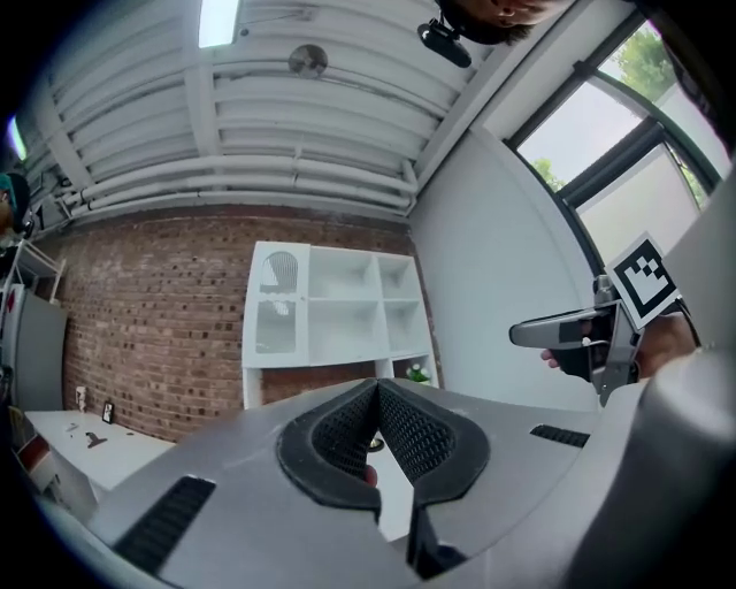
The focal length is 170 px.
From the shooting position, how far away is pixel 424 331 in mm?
1043

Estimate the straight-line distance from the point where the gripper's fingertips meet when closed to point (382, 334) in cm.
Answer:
84.1

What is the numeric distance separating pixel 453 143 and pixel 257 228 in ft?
5.648

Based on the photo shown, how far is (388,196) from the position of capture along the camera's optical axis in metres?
1.390

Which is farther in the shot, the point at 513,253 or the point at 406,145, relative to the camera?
the point at 406,145

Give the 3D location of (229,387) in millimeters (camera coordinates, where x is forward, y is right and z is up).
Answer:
(777, -847, -553)

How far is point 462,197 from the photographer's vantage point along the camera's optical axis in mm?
1151

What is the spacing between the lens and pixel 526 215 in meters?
0.744

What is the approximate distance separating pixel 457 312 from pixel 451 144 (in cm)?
136.1

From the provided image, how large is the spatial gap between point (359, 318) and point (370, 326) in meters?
0.117

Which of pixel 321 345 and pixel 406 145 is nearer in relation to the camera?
pixel 321 345

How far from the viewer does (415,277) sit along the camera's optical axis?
45.82 inches

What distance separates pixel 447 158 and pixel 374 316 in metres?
1.489

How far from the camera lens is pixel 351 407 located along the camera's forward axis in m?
0.080

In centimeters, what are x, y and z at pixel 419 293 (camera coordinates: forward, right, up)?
(112.4, 30.1, -0.4)

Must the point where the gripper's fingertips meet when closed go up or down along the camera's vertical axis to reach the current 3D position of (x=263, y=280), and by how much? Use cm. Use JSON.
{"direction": "up", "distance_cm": 12.0}

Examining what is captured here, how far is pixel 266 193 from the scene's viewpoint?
115.2cm

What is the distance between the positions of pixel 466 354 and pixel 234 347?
5.075 feet

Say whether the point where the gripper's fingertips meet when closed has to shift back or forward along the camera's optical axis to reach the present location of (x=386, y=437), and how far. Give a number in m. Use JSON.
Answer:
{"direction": "back", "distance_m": 0.021}

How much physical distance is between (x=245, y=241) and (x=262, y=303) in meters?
0.725

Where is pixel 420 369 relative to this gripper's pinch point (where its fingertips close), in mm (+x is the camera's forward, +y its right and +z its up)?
(868, 273, -407)

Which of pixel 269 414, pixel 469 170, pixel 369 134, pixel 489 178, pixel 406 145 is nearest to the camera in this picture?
pixel 269 414

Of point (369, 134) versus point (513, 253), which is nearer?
point (513, 253)

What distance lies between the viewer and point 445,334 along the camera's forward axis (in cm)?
133.2

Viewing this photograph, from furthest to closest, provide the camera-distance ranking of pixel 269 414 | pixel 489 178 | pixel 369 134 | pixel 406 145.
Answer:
pixel 406 145, pixel 369 134, pixel 489 178, pixel 269 414

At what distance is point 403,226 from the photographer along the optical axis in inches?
69.81

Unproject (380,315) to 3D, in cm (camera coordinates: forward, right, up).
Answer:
(96.8, 3.7, -12.6)
